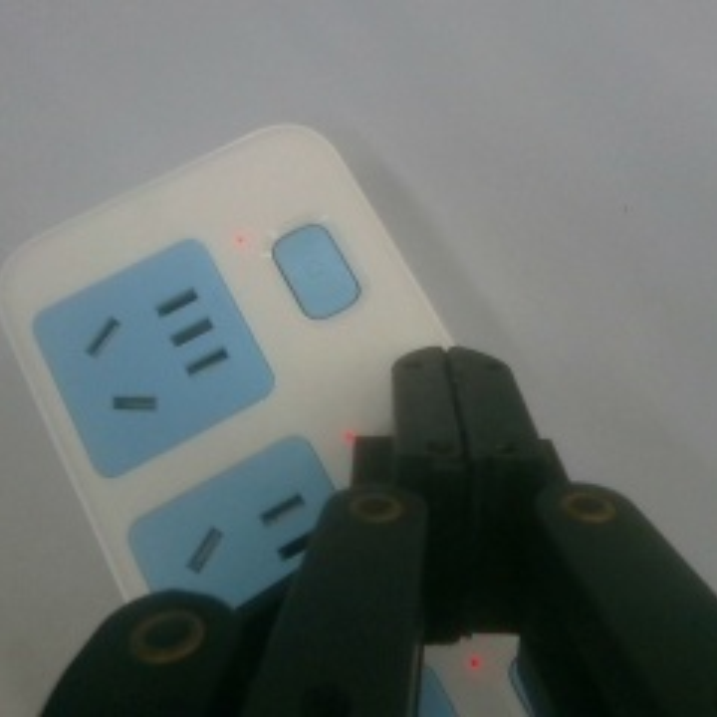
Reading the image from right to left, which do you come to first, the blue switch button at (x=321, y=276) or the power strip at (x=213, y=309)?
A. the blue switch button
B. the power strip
A.
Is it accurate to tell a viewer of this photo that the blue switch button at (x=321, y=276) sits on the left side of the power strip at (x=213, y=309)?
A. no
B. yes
A.
